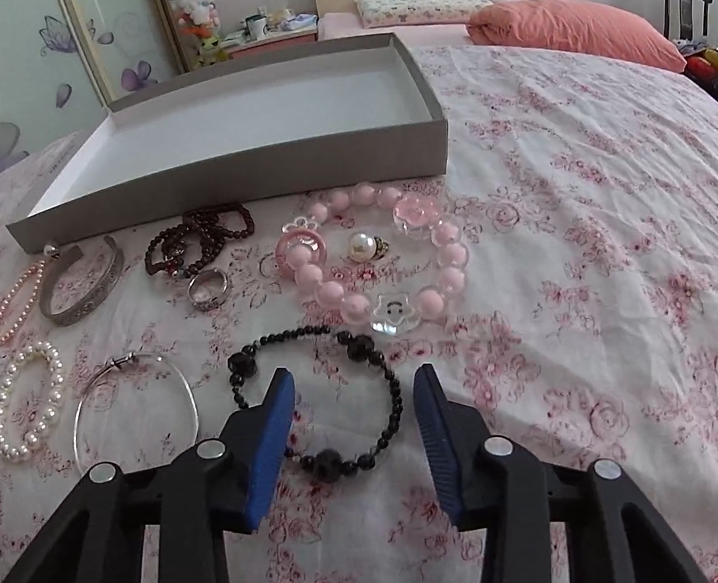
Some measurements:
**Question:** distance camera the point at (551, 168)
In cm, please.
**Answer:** Approximately 19.5 cm.

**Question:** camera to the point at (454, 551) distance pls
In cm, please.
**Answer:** Approximately 9.2 cm.

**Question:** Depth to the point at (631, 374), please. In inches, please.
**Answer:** Approximately 4.5 in.

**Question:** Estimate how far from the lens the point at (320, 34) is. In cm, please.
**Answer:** Approximately 149.2 cm.

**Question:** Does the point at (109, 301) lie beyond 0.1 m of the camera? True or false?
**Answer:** True.

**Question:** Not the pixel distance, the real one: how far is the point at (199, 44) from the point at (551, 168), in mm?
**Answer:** Approximately 2160 mm.

